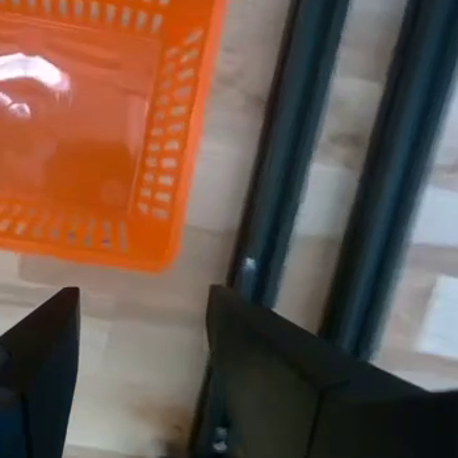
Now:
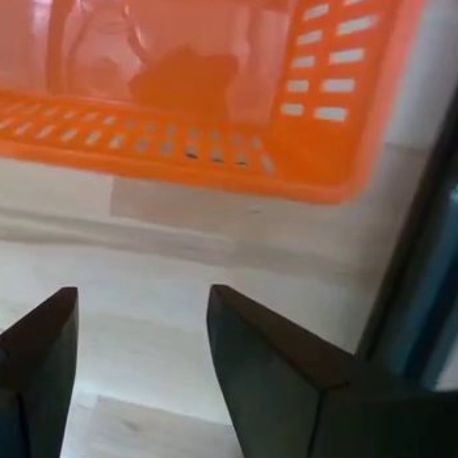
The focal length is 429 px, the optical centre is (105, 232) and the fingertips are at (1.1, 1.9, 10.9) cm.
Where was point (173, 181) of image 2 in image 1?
[58, 256]
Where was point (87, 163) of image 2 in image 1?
out of view
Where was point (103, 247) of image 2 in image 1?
[14, 306]
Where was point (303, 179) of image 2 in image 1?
[143, 253]
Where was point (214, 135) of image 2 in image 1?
[91, 221]
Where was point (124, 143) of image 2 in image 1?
[25, 228]
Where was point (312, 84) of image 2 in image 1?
[155, 177]
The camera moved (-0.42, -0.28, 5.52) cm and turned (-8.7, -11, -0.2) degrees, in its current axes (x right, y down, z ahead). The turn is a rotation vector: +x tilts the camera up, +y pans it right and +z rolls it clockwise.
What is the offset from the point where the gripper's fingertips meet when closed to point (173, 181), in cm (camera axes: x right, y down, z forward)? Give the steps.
In image 1: (58, 256)
Lens distortion: small
Corrected for the turn = (58, 256) rotated by (8.7, 11, 0.2) degrees = (141, 191)
Disparity in x = 141 − 173 = -32 px
Pixels from centre = 141 − 105 = 36 px
Depth = (focal length × move right − pixels from centre × move ahead) / disparity = (429 × (-0.42) − 36 × 5.52) / (-32) = (-180.18 − 198.72) / (-32) = -378.9 / (-32) = 11.8 cm
Right of the camera = (x − centre x) × depth / focal length = (173 − 105) × 11.8 / 429 = 1.9 cm
Down from the camera = (y − centre y) × depth / focal length = (181 − 232) × 11.8 / 429 = -1.4 cm
Offset = (right, down, depth) − fingertips = (1.9, -1.4, 11.8) − (1.1, 1.9, 10.9) = (0.8, -3.3, 0.9) cm
Between the fingers? no
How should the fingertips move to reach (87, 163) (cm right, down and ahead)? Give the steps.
In image 1: out of view, so can't triangulate
Estimated depth ≈ 11.3 cm
Right of the camera = (x − centre x) × depth / focal length = (87 − 105) × 11.3 / 429 = -0.5 cm
Down from the camera = (y − centre y) × depth / focal length = (163 − 232) × 11.3 / 429 = -1.8 cm
Offset = (right, down, depth) − fingertips = (-0.5, -1.8, 11.3) − (1.1, 1.9, 10.9) = (-1.6, -3.7, 0.4) cm
Between the fingers? no
